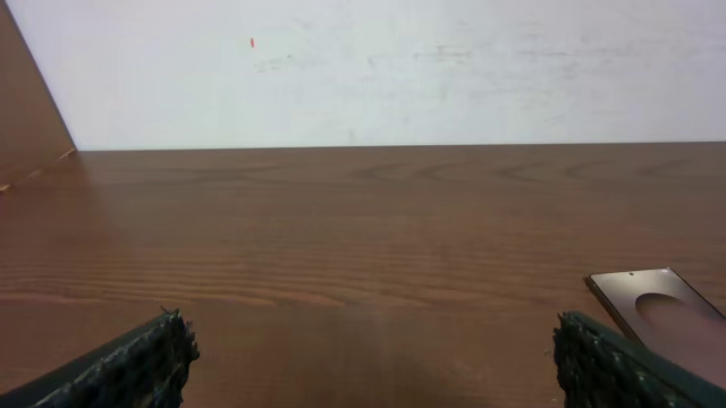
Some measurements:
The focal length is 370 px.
Q: Distance of the plain white wall @ 397,68 from the lens? A rough figure will do. Write numbers in words.
A: Fifty-five centimetres
Q: Please tell me the depth of point 28,308 as seen from the camera. A rough figure will do. Write numbers in words.
A: Thirty-three centimetres
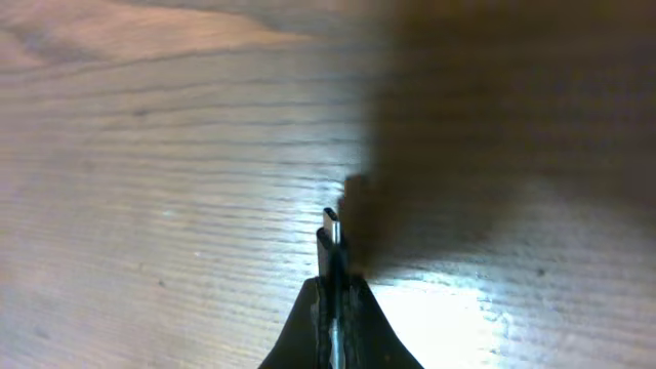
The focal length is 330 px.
Q: Distance of the charger @ 330,246 from the lens? A rough figure will do. Write numbers in words.
A: Nine centimetres
Q: Please tell me the depth of point 525,310 as seen from the camera. A rough figure will do. Write numbers in words.
A: Nine centimetres
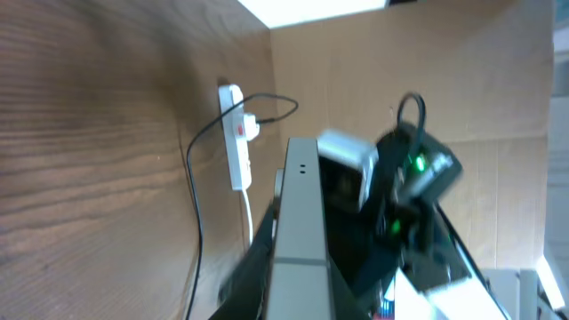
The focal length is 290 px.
Q: Distance of point 434,140 from the lens? A rough figure will do. Write numbers in words.
A: Twenty-seven centimetres
Q: Please tell me the depth of the phone @ 364,156 as seen from the camera. A rough figure will do. Write numbers in words.
A: Eighteen centimetres
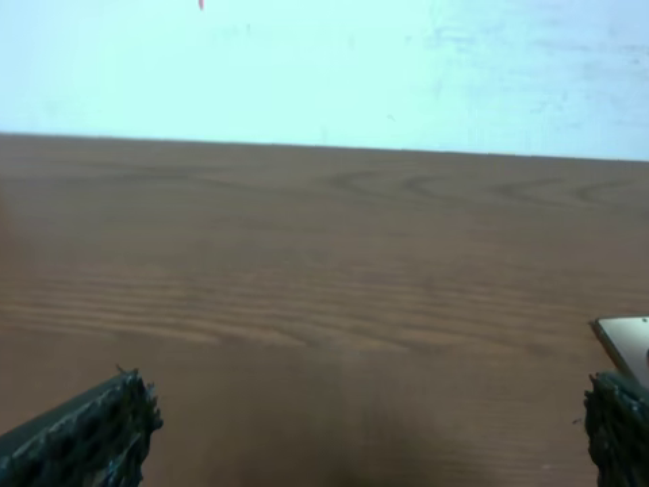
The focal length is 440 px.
Q: Distance of point 603,226 from the lens? A rough figure will do. Write numbers in words.
A: Forty-three centimetres
Q: Please tell me the depth of point 553,288 as seen from the camera. A rough figure will do. Write numbers in words.
A: Thirty-six centimetres
